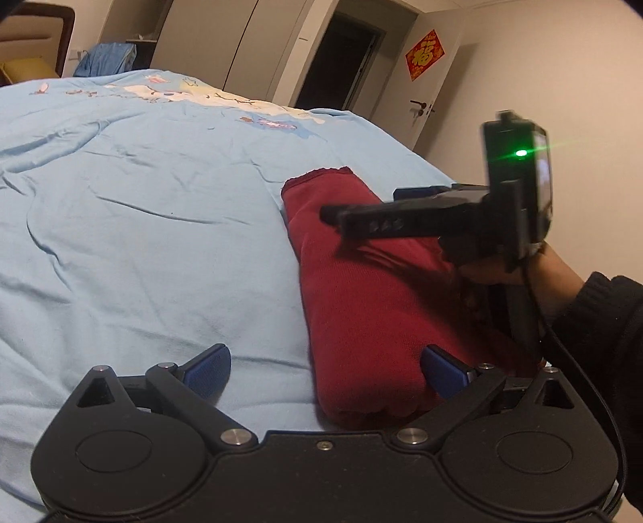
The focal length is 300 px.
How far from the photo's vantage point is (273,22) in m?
1.980

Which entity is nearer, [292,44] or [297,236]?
[297,236]

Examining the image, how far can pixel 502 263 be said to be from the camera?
0.595ft

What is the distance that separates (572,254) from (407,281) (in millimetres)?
1532

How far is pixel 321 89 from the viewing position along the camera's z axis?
12.175 feet

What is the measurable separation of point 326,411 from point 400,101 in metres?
2.760

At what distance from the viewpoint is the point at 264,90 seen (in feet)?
7.852

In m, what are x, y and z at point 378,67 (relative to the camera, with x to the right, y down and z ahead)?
(0.719, -2.849, 3.330)

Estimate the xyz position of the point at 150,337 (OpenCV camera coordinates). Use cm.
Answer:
(-9.1, 3.1, 13.6)

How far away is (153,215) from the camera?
8.95 inches

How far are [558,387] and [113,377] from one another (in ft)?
0.470

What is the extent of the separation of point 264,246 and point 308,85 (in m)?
4.304

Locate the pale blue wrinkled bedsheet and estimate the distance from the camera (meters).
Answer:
[141,225], 0.210 meters

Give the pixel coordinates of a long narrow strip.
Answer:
(362, 290)

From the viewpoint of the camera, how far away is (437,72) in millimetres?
1846

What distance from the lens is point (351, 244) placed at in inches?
8.54

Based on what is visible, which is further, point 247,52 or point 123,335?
point 247,52

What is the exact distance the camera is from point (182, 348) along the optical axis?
0.461ft

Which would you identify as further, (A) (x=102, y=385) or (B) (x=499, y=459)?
(A) (x=102, y=385)
